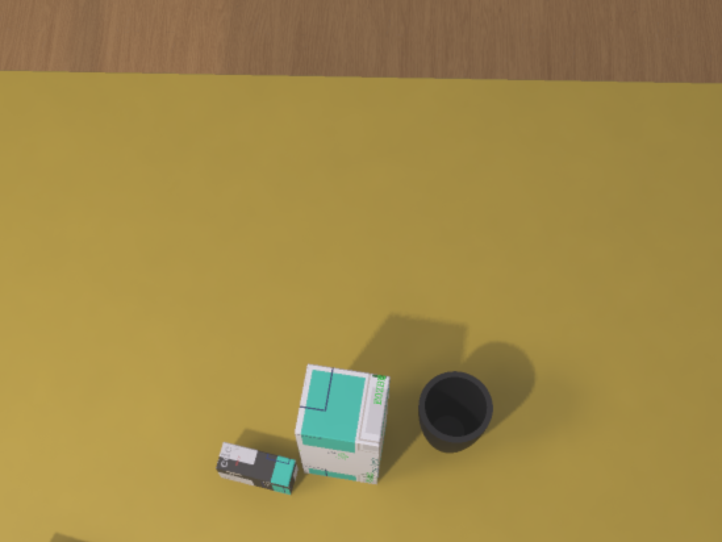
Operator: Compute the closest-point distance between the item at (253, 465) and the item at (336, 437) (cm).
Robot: 0.6
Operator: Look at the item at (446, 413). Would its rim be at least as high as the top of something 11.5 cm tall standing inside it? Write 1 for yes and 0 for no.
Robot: 0
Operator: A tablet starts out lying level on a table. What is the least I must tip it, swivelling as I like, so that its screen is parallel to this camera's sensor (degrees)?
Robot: 23
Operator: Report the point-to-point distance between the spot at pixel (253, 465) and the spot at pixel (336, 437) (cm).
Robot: 11.4
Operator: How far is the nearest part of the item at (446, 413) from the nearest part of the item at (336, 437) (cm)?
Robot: 2.2
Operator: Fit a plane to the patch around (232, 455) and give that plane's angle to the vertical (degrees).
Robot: 90
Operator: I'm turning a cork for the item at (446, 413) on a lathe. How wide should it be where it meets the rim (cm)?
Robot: 4.5
